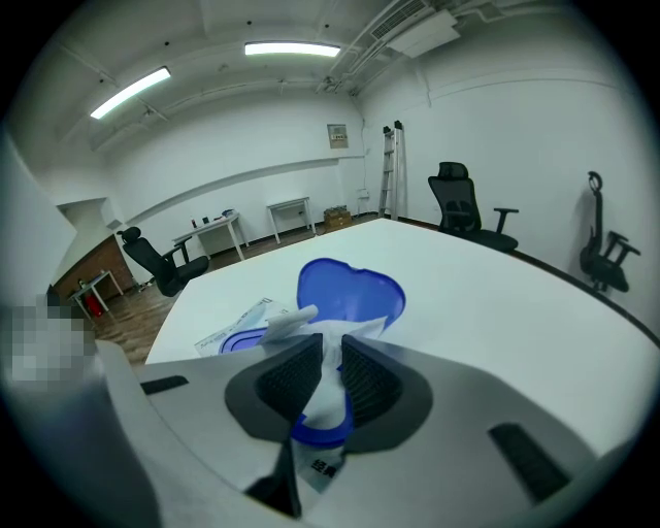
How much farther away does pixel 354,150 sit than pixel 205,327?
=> ~9.3 ft
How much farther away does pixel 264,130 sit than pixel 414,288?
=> ~6.7 ft
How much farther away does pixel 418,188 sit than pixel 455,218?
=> ~3.9 ft
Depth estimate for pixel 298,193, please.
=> ~9.9 ft
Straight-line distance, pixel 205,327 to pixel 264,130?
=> ~11.2 ft
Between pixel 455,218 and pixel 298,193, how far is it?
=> ~9.1 ft
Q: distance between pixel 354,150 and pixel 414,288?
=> ~12.3 ft
